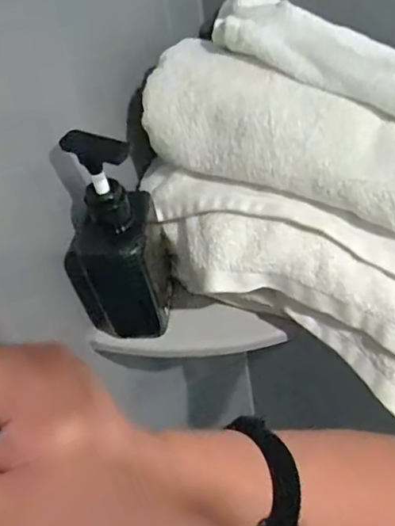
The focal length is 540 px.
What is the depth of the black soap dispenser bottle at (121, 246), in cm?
41.0
